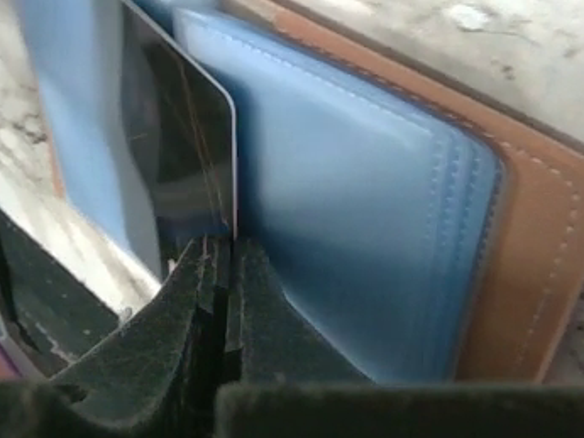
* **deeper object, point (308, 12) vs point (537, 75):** point (308, 12)
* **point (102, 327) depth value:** 12.0 in
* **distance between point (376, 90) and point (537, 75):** 1.0 in
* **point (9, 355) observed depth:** 19.7 in
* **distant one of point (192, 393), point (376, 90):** point (376, 90)
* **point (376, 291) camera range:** 5.0 in
